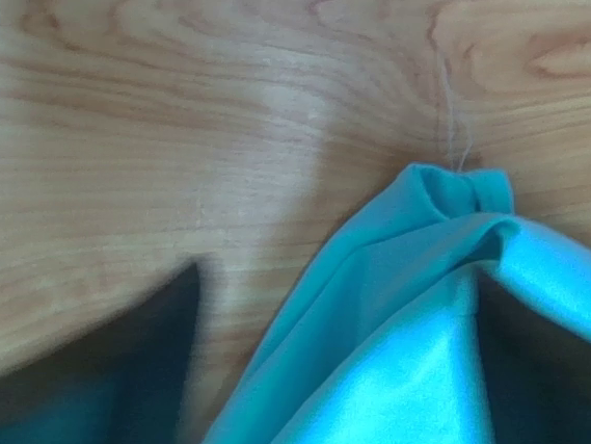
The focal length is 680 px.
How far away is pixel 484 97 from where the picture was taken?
0.735 feet

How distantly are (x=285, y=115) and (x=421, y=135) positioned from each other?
4.9 cm

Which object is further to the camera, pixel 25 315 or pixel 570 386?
pixel 25 315

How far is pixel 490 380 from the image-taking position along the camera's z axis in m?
0.11

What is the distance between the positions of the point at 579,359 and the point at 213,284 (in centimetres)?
14.3

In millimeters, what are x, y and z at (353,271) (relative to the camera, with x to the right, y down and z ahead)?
(19, 16, 218)

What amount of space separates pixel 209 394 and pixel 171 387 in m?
0.13

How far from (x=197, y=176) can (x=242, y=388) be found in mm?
74

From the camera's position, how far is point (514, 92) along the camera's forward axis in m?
0.23

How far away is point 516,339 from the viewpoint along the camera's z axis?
0.317 ft

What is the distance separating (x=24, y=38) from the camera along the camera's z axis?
0.17 metres

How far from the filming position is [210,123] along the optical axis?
0.20m

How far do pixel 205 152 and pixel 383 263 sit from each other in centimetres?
6.4

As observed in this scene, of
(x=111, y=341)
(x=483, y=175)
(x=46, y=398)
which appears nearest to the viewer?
(x=46, y=398)

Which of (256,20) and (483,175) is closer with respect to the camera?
(256,20)

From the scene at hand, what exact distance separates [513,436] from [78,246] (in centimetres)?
14.1

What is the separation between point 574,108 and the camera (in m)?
0.24

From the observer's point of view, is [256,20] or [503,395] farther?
[256,20]

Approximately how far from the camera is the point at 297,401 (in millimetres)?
216

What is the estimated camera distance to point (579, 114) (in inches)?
9.49

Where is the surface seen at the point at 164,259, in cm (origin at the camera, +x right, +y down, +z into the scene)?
(-3.9, 1.1, 20.8)

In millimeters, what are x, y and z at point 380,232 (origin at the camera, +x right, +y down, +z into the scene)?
(28, 3, 219)

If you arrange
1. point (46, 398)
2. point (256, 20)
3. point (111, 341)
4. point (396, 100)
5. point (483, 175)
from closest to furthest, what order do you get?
point (46, 398) < point (111, 341) < point (256, 20) < point (396, 100) < point (483, 175)
